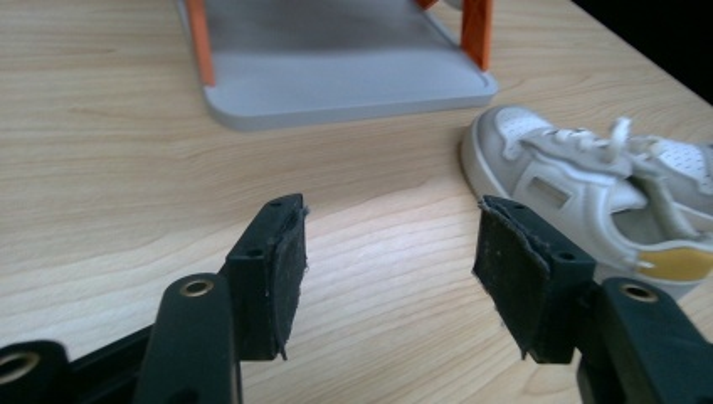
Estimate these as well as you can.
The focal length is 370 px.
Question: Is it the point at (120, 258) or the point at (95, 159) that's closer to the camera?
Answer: the point at (120, 258)

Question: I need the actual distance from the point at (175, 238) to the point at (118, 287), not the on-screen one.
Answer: 3.1 cm

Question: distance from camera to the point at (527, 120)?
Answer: 24.1 cm

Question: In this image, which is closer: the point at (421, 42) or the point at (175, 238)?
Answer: the point at (175, 238)

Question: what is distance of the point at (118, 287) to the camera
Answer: 15.6 cm

